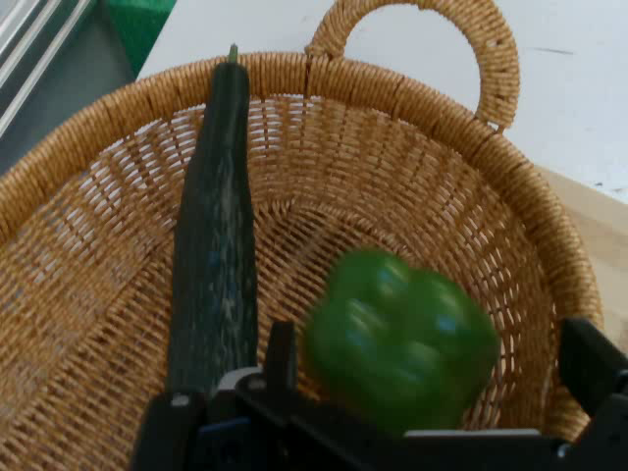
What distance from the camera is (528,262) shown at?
0.265 m

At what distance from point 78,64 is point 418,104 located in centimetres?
48.5

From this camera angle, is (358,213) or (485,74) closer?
(485,74)

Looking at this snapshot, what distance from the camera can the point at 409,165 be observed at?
0.318 m

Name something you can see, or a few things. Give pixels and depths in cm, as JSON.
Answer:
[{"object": "glossy green bell pepper", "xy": [403, 339], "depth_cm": 23.0}, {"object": "long dark cucumber", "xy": [213, 265], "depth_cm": 23.5}]

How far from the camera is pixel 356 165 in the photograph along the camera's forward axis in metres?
0.332

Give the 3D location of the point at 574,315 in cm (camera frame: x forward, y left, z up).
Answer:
(23.4, -10.2, -3.2)

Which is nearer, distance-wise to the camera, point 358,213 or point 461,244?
point 461,244

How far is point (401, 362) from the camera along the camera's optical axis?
0.233 meters

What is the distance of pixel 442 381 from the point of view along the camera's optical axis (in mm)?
234

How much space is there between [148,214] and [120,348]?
7.5 centimetres

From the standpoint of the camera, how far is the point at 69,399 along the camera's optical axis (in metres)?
0.285

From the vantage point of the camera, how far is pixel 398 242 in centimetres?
32.5

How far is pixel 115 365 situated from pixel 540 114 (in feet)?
1.008

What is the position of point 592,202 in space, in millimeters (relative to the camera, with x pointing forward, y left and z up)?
(344, -159, 19)

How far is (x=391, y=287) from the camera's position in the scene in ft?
0.766

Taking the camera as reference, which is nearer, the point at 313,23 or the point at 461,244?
the point at 461,244

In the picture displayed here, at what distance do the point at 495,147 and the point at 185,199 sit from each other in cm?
14.2
